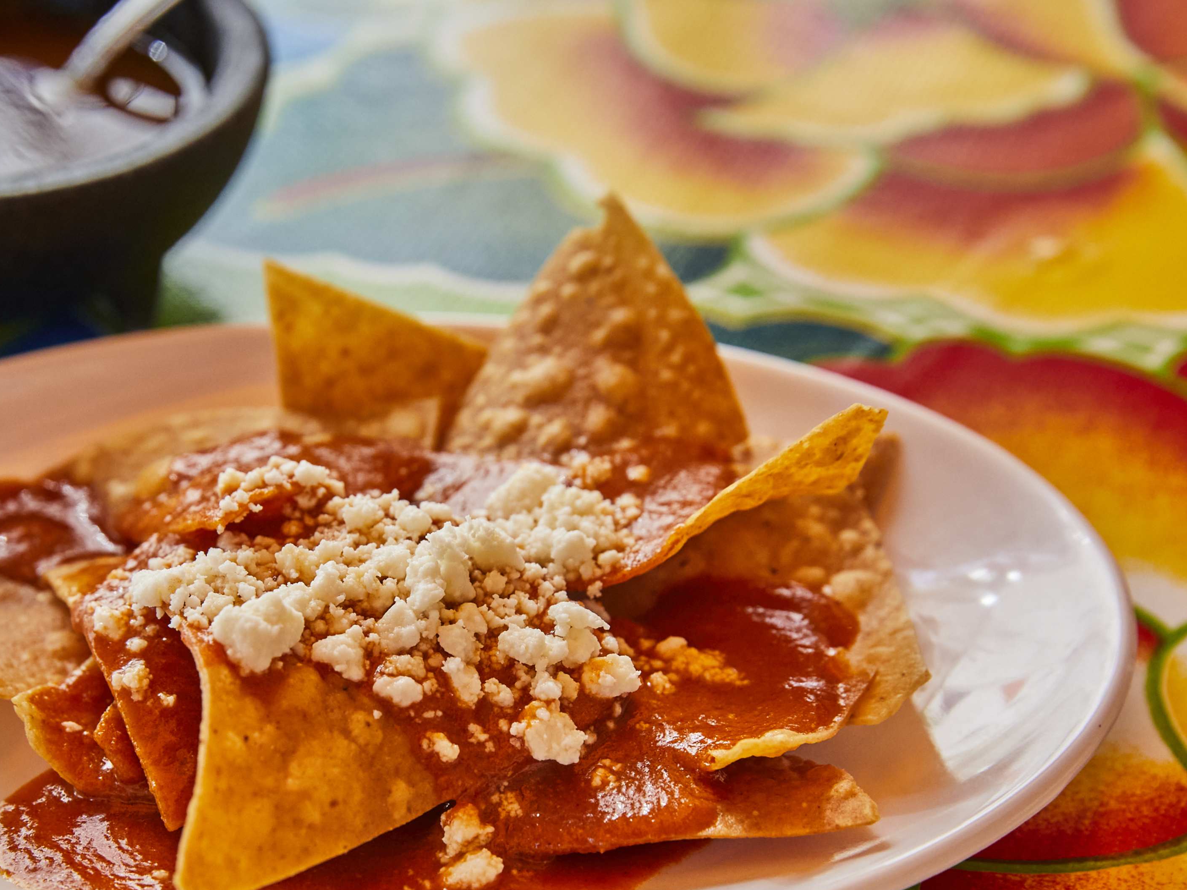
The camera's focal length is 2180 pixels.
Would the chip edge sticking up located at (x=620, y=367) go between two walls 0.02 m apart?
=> Nope
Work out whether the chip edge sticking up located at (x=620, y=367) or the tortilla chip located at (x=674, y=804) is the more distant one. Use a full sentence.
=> Of the chip edge sticking up located at (x=620, y=367) and the tortilla chip located at (x=674, y=804), the one with the larger depth is the chip edge sticking up.
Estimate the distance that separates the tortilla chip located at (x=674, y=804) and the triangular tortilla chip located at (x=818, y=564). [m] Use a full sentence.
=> A string stretched from the tortilla chip located at (x=674, y=804) to the triangular tortilla chip located at (x=818, y=564) would measure 0.063 m.
